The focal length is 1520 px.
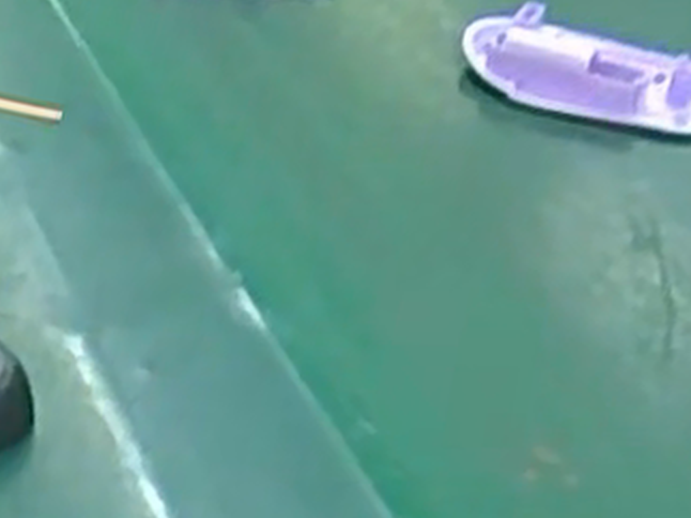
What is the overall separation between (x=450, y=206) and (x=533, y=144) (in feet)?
0.182

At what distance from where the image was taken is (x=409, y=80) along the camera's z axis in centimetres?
57.4

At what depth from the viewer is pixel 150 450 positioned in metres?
0.385

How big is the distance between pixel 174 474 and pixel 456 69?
0.249 m

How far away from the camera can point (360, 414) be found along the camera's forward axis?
16.36 inches

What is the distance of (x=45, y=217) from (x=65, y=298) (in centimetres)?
4.6

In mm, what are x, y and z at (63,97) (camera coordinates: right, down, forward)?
(-98, -56, 523)

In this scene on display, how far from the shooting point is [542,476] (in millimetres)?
399

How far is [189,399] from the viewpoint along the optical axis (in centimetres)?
40.0

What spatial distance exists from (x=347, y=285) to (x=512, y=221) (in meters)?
0.067

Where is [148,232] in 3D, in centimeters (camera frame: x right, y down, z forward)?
(-6.0, -0.8, 46.0)

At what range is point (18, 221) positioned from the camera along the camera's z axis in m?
0.475

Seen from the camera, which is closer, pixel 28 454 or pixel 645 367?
pixel 28 454

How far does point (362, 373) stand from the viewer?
16.82 inches

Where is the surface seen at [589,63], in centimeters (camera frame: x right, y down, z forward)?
(8.3, -6.8, 55.1)

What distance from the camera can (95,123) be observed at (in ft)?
1.675

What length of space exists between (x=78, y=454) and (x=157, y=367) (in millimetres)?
39

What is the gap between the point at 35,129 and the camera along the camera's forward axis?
509mm

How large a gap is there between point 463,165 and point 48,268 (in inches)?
6.09
